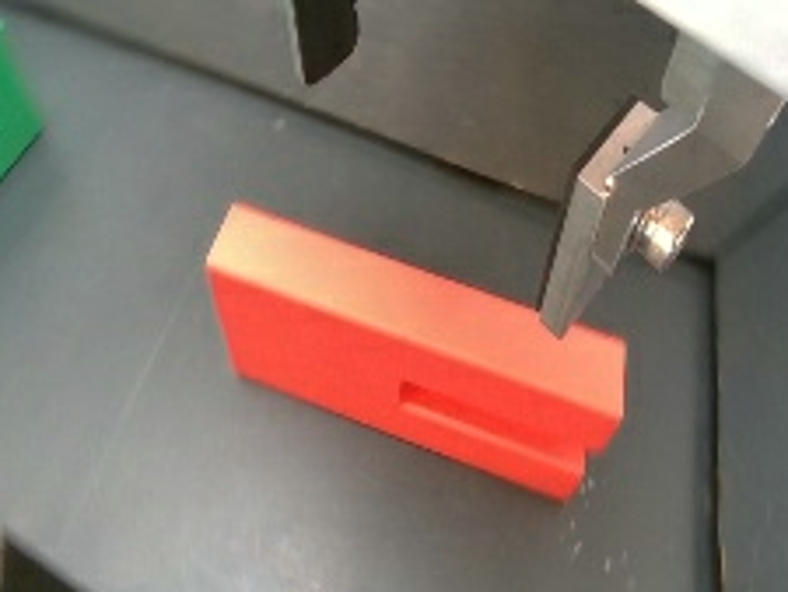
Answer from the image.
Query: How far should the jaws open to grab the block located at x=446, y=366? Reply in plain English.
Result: The block located at x=446, y=366 measures 6.2 cm across.
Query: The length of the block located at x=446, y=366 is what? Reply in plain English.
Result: Measured end to end, the block located at x=446, y=366 is approximately 14.9 cm.
